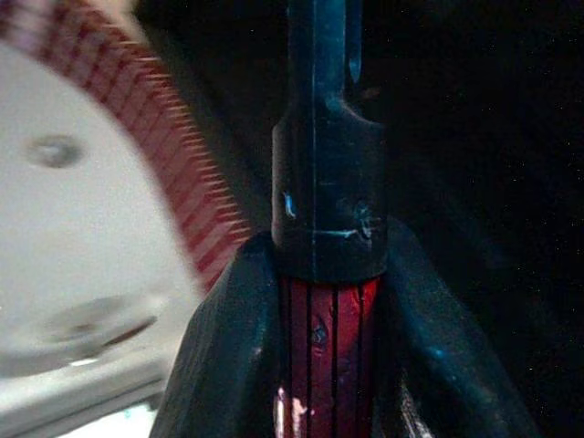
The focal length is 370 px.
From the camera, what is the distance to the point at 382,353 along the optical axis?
0.222 ft

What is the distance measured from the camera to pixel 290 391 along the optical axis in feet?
0.242

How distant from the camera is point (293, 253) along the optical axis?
0.068m

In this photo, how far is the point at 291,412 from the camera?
74 mm

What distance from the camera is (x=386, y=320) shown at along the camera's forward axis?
0.216ft

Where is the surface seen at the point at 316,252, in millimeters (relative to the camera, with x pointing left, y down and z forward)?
(-4, 6, 66)

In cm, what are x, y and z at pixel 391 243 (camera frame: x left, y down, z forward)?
(-2.0, 0.5, 7.4)

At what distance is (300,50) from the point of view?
64 millimetres

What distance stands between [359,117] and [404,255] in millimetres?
27

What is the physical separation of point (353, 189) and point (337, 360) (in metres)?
0.032

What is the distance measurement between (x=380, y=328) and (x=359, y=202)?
0.024 metres

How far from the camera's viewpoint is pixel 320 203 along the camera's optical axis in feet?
0.211

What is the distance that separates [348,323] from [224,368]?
0.024 m

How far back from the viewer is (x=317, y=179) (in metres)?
0.064

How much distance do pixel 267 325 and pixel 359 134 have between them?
0.117ft

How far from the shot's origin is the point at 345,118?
0.206ft

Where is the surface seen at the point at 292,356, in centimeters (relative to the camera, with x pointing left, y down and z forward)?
(0.0, 2.7, 7.2)

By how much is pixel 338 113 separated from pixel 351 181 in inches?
0.46
